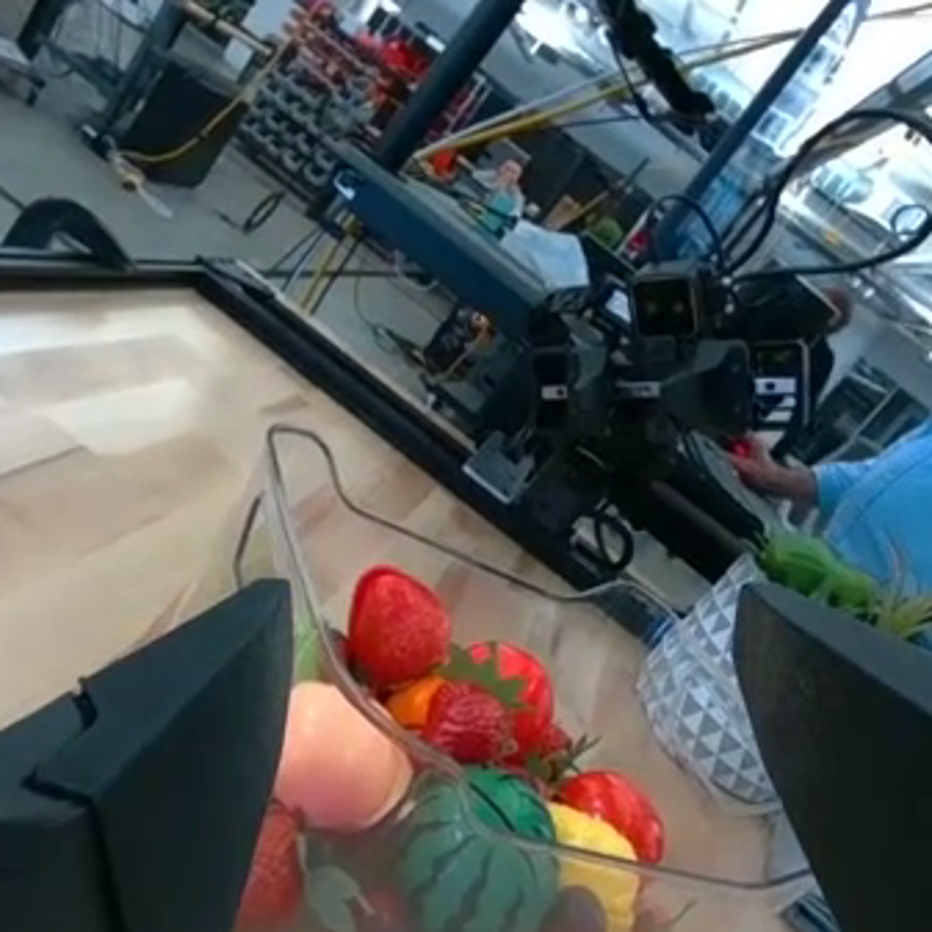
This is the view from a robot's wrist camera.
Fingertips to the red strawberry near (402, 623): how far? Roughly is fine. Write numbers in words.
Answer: nine inches
